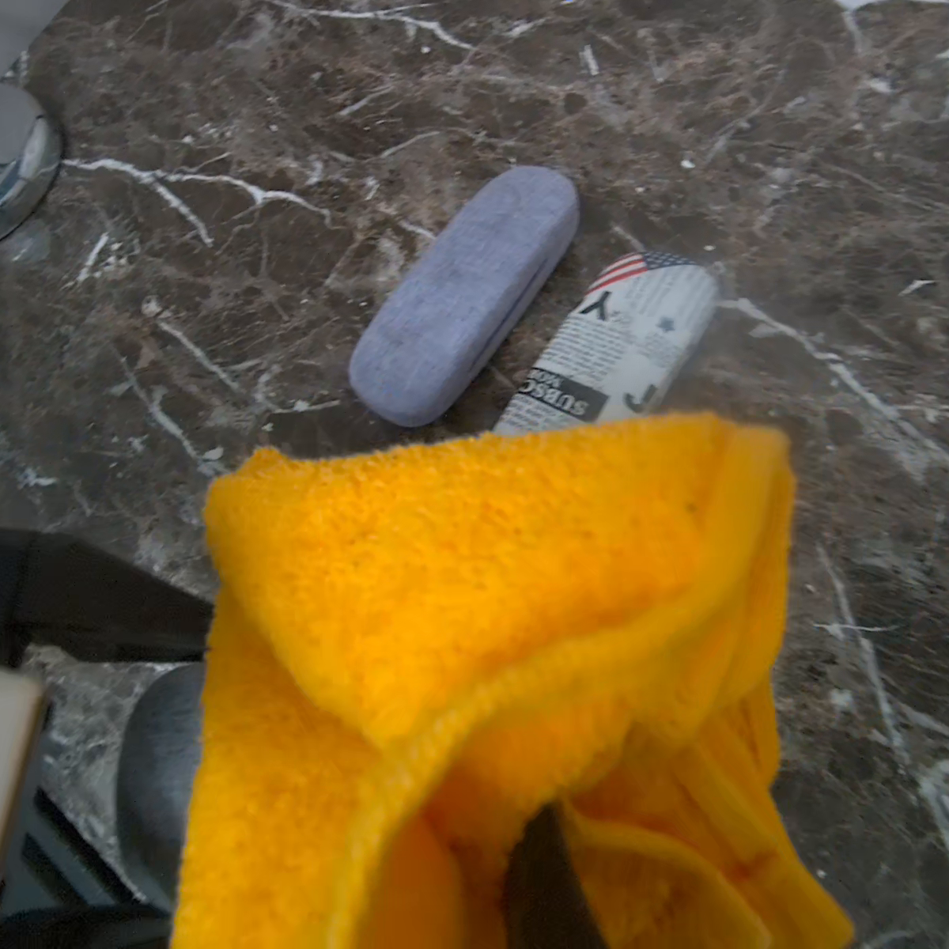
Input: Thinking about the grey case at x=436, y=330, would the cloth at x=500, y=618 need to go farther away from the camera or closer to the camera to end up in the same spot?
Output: Farther
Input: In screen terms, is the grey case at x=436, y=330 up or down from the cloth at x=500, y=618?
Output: Up
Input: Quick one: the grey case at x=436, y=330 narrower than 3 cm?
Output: No
